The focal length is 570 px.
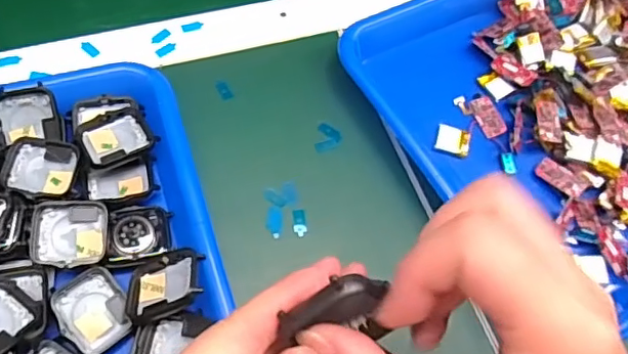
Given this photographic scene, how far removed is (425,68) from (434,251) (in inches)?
10.68

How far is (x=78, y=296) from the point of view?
1.007 feet

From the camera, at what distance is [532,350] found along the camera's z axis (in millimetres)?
174

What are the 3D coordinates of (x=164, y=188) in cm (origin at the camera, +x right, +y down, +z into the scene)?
(-9.4, 0.7, 34.7)

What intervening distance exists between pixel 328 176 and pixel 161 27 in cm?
16.7

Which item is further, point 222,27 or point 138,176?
point 222,27

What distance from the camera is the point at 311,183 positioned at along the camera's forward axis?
0.37 m

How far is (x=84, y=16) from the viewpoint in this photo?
40.4cm

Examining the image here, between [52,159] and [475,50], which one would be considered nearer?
[52,159]

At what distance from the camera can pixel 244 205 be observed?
360 millimetres

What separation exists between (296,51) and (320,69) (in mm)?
23

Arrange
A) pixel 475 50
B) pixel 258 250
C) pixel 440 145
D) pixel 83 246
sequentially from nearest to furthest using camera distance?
pixel 83 246, pixel 258 250, pixel 440 145, pixel 475 50

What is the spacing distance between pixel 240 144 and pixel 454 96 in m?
0.16

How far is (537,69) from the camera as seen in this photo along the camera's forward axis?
1.422ft

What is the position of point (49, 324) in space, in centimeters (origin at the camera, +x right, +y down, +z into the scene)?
(-14.0, 7.9, 29.0)

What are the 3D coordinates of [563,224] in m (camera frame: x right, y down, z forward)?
(0.152, 0.029, 0.381)

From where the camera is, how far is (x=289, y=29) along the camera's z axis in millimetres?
428

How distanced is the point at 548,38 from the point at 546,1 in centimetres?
3.7

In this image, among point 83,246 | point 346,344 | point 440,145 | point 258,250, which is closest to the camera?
point 346,344

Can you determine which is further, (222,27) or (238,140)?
(222,27)

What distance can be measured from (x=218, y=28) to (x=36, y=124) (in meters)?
0.15

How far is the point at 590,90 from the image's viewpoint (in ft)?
1.38

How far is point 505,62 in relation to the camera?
430 mm
